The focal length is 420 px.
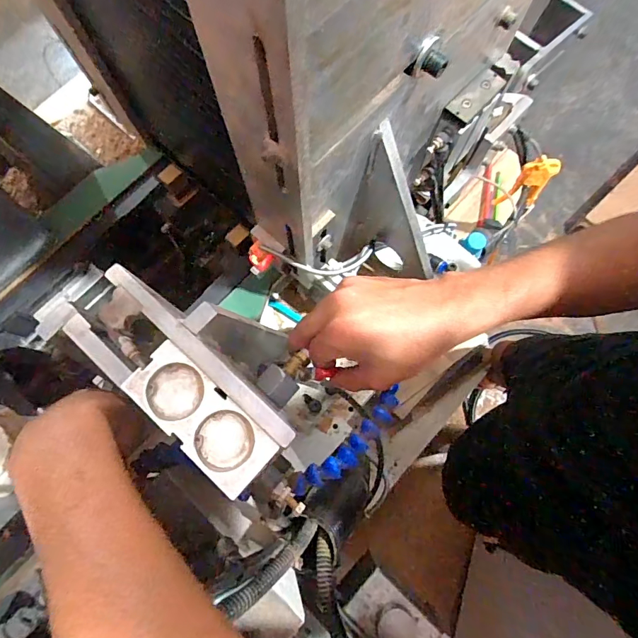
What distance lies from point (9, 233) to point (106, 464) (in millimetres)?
388

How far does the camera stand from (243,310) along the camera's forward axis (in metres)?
0.50

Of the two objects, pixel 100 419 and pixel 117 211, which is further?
pixel 117 211

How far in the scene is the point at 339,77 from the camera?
243 mm

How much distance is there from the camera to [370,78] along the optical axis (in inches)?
10.53

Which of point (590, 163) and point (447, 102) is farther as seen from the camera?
point (590, 163)

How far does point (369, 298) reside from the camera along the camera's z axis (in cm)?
29.7

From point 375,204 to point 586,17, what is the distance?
0.61m

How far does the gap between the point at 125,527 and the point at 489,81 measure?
522 millimetres

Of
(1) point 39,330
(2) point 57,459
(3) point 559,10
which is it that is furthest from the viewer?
(3) point 559,10

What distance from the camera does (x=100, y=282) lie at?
21.65 inches

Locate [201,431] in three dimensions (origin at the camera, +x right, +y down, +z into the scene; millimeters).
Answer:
(-70, 67, 248)

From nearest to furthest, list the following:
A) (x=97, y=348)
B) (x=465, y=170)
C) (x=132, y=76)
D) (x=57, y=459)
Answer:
1. (x=57, y=459)
2. (x=97, y=348)
3. (x=132, y=76)
4. (x=465, y=170)

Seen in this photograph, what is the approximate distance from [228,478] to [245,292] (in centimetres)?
29.7

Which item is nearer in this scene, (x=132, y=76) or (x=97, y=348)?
(x=97, y=348)

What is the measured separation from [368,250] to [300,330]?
194mm

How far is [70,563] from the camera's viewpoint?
0.18m

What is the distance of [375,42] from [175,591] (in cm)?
30.6

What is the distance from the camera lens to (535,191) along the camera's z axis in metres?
0.72

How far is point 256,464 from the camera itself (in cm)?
23.9

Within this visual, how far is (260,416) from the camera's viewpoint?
0.24 m

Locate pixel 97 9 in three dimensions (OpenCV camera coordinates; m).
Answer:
(-0.186, -0.260, 0.350)

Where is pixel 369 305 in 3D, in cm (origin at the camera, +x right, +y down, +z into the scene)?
(3.6, -0.9, 29.2)
